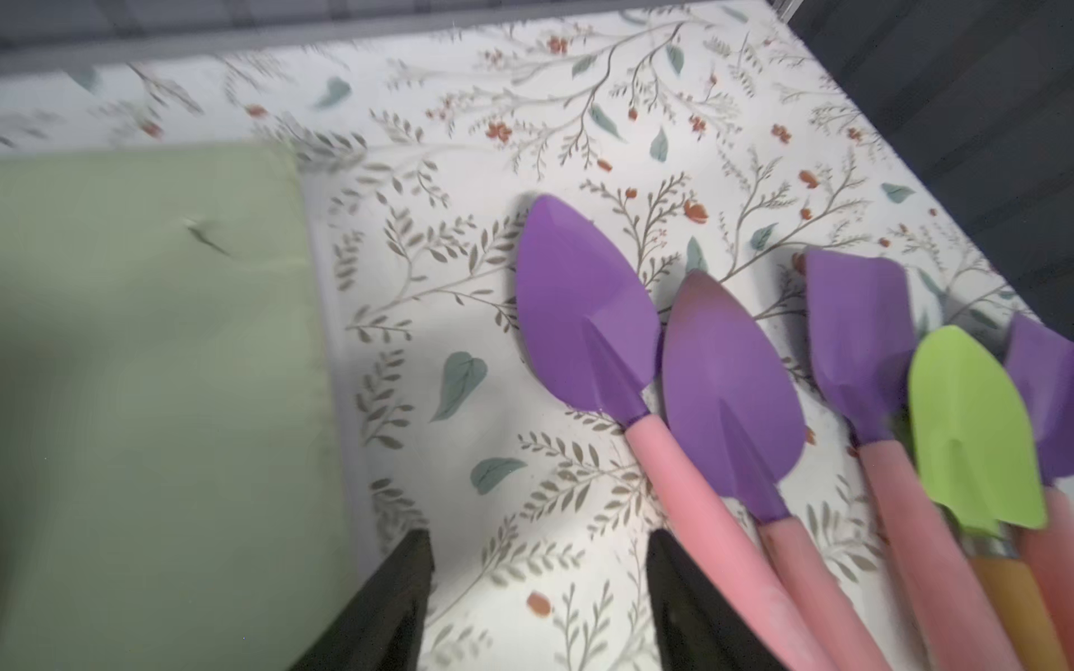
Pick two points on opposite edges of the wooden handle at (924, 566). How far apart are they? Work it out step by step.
True size ≈ 2.8 cm
Endpoints: (901, 578), (959, 549)
Size in pixels = √((959 − 901)² + (578 − 549)²) = 65 px
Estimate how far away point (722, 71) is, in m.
0.29
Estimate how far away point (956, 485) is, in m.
0.19
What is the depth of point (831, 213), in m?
0.26
